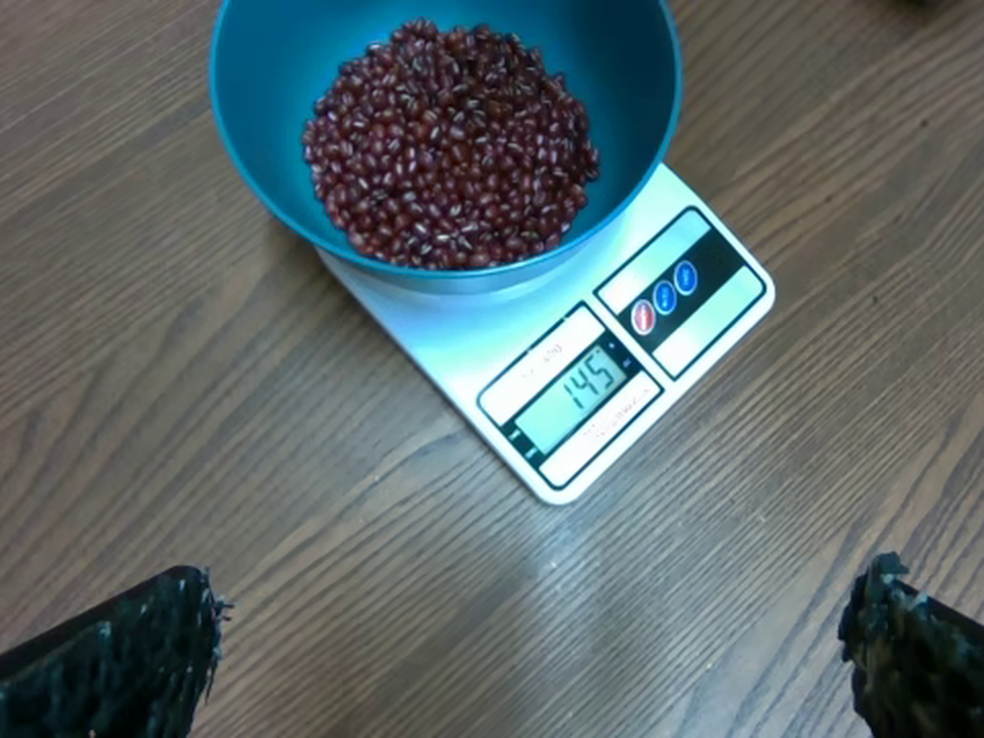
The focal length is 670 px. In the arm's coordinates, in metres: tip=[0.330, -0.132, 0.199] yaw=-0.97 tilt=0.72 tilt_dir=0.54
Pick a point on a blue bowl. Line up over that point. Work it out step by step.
Blue bowl: at (285, 39)
Where the gripper would land: (513, 570)
Offset right in the image ≈ -0.098 m
Offset up in the image ≈ 0.204 m
Image right, in the arm's axes = (cos(yaw), sin(yaw)) = (cos(-0.97), sin(-0.97)) = (0.565, -0.825)
Image up, in the arm's axes = (-sin(yaw), cos(yaw)) = (0.825, 0.565)
Move = offset right · image right + offset up · image up = -0.098 · (0.565, -0.825) + 0.204 · (0.825, 0.565) = (0.113, 0.196) m
Target = tip + move = (0.330, -0.132) + (0.113, 0.196) = (0.443, 0.064) m
Distance to move = √(0.113² + 0.196²) = 0.226 m
Lined up already (within 0.02 m)? 0.226 ≥ 0.02, so no
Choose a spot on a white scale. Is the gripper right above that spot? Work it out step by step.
White scale: at (564, 357)
Where the gripper would land: (513, 570)
Offset right in the image ≈ 0.020 m
Offset up in the image ≈ 0.092 m
Image right, in the arm's axes = (cos(yaw), sin(yaw)) = (cos(-0.97), sin(-0.97)) = (0.565, -0.825)
Image up, in the arm's axes = (-sin(yaw), cos(yaw)) = (0.825, 0.565)
Move = offset right · image right + offset up · image up = 0.020 · (0.565, -0.825) + 0.092 · (0.825, 0.565) = (0.087, 0.035) m
Target = tip + move = (0.330, -0.132) + (0.087, 0.035) = (0.417, -0.097) m
Distance to move = √(0.087² + 0.035²) = 0.094 m
Lined up (within 0.02 m)? 0.094 ≥ 0.02, so no
